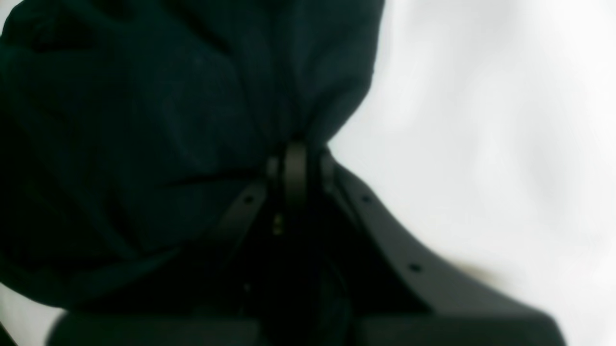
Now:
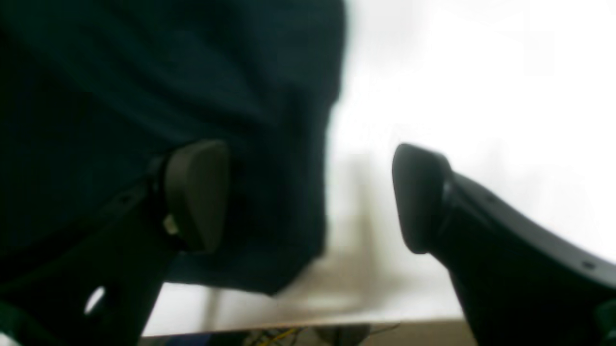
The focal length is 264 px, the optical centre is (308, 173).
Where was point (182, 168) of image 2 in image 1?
moved
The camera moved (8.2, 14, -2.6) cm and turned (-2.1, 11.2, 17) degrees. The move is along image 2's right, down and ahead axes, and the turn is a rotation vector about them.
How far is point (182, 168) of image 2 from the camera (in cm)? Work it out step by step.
Same point in image 1: it moved, so can't triangulate
Depth by eye ≈ 7.5 cm
